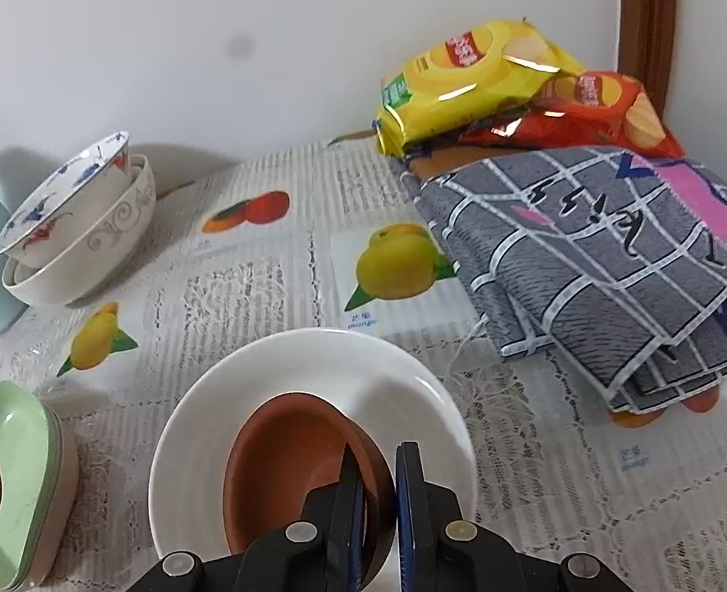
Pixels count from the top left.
Q1. how far away is pixel [149, 560] from the camera in this shot
Reply in plain English.
A1. The camera is 154 millimeters from pixel [149, 560].

Q2. Depth to pixel [460, 260], please. Reply in plain English.
A2. 221 millimeters, roughly.

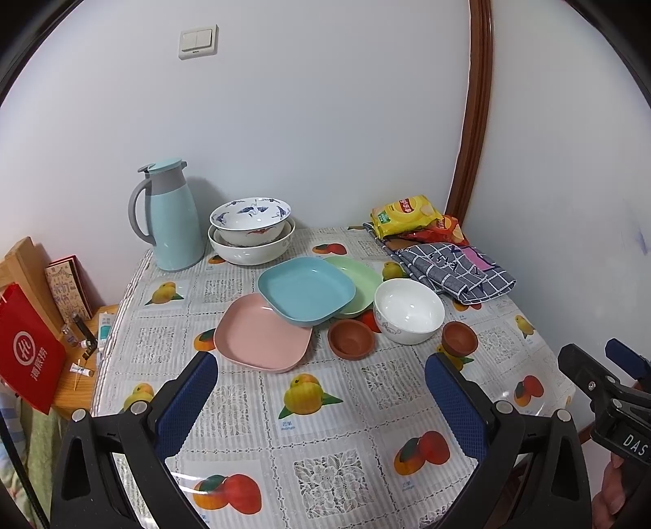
Q3. how far away is pixel [369, 401] from the camera in this shot
Reply in plain English.
A3. The camera is 308 millimeters from pixel [369, 401].

Q4. Depth to pixel [248, 444], please. Reply in plain English.
A4. 247 millimeters, roughly.

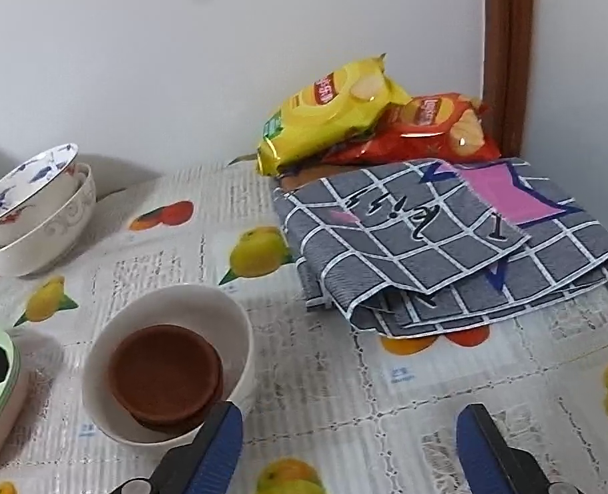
Q5. how far away is pixel [261, 390] from the camera in this shot
Reply in plain English.
A5. The camera is 272 millimeters from pixel [261, 390].

Q6. Depth to pixel [438, 482], please. Reply in plain English.
A6. 200 millimeters, roughly.

